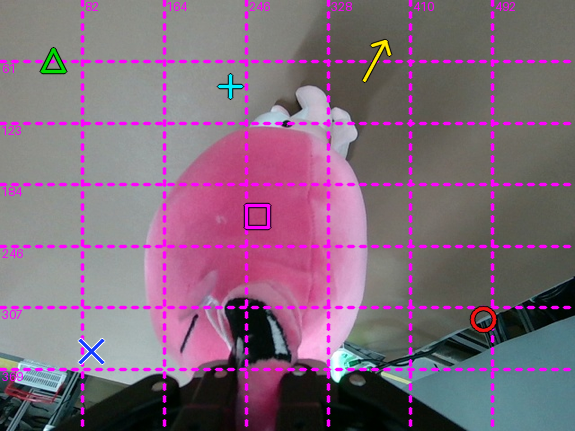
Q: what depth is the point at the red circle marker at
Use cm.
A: 82.8
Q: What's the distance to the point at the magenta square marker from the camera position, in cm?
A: 16.2
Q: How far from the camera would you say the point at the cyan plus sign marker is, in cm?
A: 47.9
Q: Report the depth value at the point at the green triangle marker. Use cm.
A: 46.9
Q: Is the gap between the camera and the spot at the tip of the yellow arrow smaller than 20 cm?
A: Nope.
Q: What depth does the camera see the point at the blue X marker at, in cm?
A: 110.9
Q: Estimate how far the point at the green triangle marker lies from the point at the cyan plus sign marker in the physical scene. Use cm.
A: 24.2
